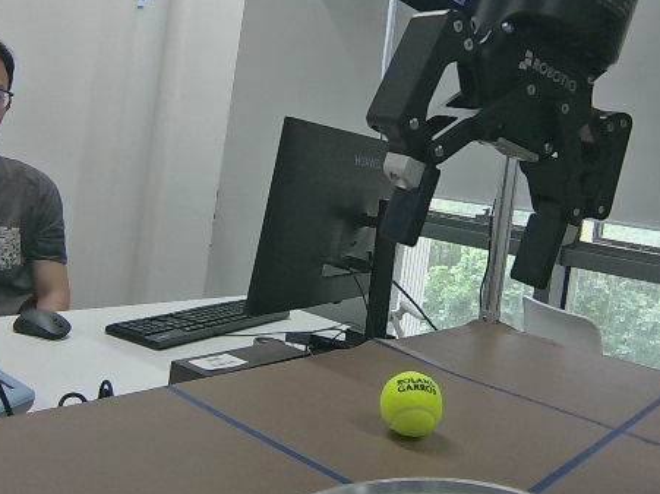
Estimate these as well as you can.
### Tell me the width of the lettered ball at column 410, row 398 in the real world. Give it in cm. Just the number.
6.6

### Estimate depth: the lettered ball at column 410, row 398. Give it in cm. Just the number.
72.1

